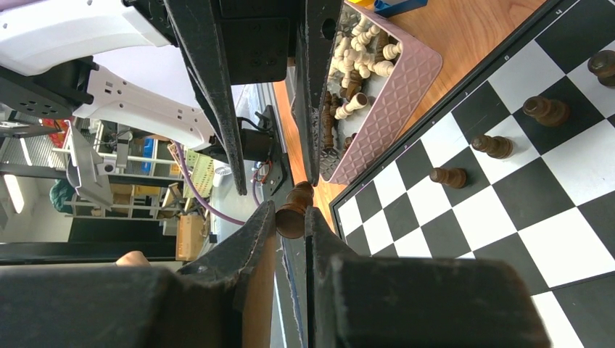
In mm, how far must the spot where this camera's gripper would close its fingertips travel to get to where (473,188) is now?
154

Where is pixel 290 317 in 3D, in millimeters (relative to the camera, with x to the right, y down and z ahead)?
(-22, 234, 497)

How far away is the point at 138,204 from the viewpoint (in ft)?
14.874

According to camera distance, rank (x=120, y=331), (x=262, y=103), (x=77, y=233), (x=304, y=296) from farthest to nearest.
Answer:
1. (x=77, y=233)
2. (x=262, y=103)
3. (x=304, y=296)
4. (x=120, y=331)

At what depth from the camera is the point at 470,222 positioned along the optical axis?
22.9 centimetres

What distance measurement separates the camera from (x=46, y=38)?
28.0cm

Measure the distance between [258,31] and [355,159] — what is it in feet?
0.650

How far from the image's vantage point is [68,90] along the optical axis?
36.9 centimetres

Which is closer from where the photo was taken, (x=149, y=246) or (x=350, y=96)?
(x=350, y=96)

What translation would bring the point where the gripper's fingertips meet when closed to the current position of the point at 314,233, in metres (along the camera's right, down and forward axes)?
(0.009, 0.002, -0.048)

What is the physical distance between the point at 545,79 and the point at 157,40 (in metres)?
0.301

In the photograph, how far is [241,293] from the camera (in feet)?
0.202

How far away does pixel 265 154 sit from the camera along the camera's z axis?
2.032 feet

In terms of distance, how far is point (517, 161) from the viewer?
0.204 metres

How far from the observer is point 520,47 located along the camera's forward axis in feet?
0.693

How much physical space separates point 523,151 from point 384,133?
13.9 cm

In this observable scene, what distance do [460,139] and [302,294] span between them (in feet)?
1.110

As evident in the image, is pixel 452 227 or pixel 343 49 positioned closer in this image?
pixel 452 227

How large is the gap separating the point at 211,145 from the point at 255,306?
1.620ft

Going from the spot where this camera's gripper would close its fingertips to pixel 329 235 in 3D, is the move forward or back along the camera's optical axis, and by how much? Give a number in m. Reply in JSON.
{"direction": "back", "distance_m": 0.049}

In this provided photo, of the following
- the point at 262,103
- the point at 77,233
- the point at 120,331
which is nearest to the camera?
the point at 120,331

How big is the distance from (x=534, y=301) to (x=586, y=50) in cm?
15.1

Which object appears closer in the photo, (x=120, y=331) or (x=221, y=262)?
(x=120, y=331)

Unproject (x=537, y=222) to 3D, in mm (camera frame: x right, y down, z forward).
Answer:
(144, 31, 190)

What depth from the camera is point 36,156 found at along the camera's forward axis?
2.854 metres

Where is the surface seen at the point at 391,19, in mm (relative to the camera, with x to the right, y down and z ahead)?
(102, -178, 362)

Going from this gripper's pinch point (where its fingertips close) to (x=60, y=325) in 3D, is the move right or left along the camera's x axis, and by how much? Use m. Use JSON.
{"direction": "left", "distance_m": 0.018}
